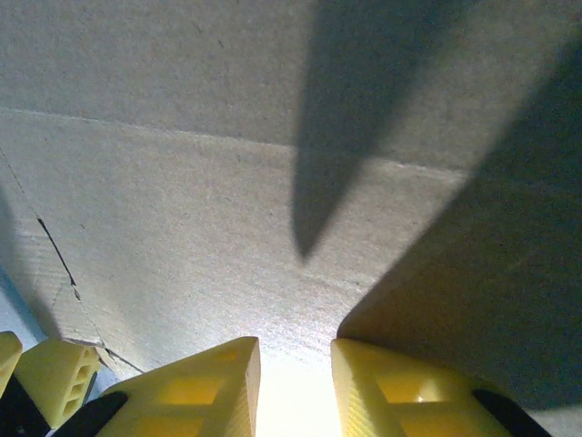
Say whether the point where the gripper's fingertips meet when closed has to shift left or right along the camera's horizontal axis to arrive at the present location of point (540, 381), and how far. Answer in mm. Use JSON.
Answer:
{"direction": "right", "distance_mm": 46}

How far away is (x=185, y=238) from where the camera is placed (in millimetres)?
107

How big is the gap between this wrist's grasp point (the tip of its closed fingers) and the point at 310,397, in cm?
3.2

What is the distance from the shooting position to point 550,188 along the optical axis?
0.049 metres

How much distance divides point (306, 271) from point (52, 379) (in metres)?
0.234

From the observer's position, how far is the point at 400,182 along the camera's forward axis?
0.061m

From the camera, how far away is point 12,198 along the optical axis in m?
0.181

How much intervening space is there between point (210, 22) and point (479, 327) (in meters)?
0.077

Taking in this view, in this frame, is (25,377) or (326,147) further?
(25,377)

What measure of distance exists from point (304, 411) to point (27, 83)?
14.3 centimetres

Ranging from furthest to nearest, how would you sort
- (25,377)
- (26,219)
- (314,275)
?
(25,377), (26,219), (314,275)

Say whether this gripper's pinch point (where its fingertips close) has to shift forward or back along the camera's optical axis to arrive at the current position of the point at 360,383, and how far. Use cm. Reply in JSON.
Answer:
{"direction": "back", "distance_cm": 2.6}

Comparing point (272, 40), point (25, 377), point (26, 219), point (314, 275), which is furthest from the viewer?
point (25, 377)

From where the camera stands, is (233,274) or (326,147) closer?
(326,147)

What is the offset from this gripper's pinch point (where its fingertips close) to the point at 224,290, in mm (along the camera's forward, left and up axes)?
(17, 22, 13)

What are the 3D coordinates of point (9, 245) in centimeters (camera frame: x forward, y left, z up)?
(23.5, 18.9, -1.5)

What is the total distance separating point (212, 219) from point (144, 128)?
0.030 meters

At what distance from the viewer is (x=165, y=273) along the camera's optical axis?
12.7cm

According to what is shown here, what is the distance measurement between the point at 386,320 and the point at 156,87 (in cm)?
7.5

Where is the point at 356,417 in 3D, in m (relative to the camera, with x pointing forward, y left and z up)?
(0.066, -0.012, -0.036)

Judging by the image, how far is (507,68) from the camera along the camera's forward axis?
46mm

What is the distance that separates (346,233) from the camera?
7.3 centimetres

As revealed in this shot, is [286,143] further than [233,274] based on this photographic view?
No

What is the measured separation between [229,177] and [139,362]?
173mm

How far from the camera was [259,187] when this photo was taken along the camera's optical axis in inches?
3.10

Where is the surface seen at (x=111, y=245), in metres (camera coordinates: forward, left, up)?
(0.143, 0.073, -0.009)

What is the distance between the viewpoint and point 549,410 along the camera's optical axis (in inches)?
2.70
